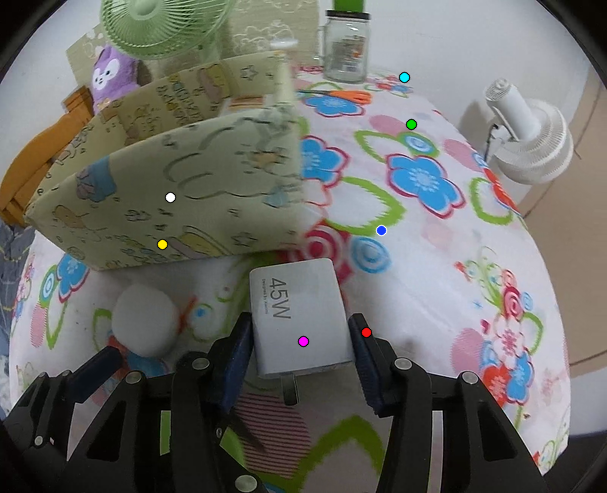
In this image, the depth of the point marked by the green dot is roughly 24 centimetres.
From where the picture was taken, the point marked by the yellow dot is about 12 centimetres away.
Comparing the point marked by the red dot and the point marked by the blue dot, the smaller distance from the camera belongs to the point marked by the red dot.
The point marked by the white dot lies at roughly 9 centimetres from the camera.
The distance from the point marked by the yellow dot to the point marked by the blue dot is 15 centimetres.
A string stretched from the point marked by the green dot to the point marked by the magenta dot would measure 28 centimetres.
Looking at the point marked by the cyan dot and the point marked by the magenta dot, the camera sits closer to the point marked by the magenta dot.
